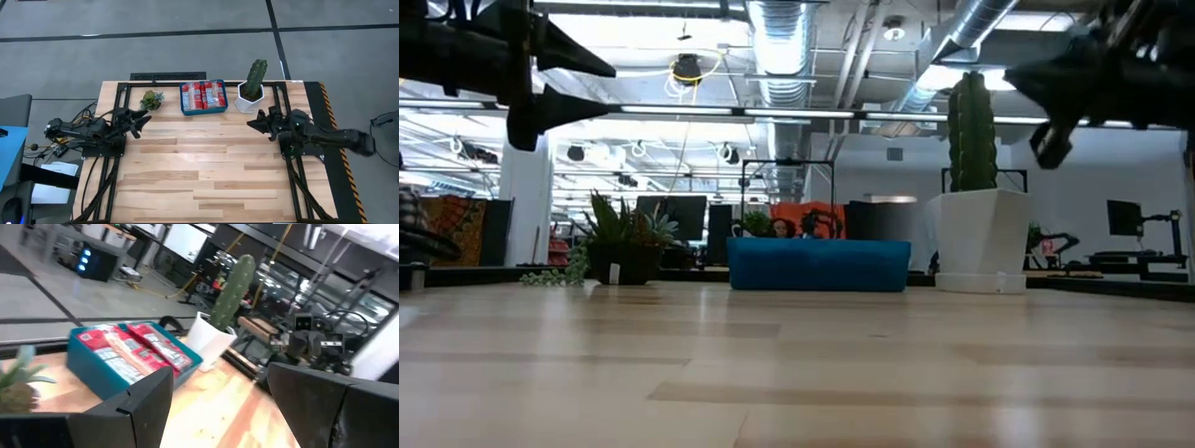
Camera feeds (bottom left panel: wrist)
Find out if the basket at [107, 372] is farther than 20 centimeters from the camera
Yes
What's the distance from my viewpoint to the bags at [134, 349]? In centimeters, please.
Around 41.5 centimeters
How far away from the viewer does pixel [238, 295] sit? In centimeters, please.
Around 59.2 centimeters
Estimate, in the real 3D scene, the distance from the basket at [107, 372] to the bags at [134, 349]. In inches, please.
Around 3.5 inches
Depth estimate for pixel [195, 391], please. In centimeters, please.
Around 53.6 centimeters
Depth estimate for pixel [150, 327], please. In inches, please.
Around 20.4 inches
